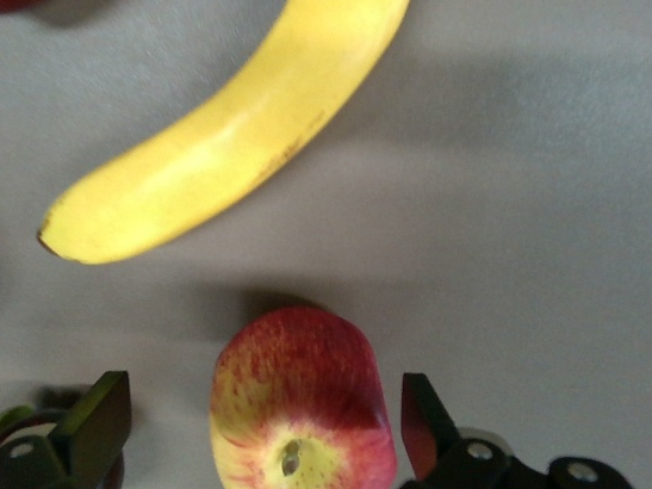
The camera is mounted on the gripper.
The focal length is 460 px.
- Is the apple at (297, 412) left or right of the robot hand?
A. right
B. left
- A
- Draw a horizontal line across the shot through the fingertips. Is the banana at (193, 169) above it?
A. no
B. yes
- B
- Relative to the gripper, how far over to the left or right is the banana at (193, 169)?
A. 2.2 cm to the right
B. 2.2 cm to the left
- B
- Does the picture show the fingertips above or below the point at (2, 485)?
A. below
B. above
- B
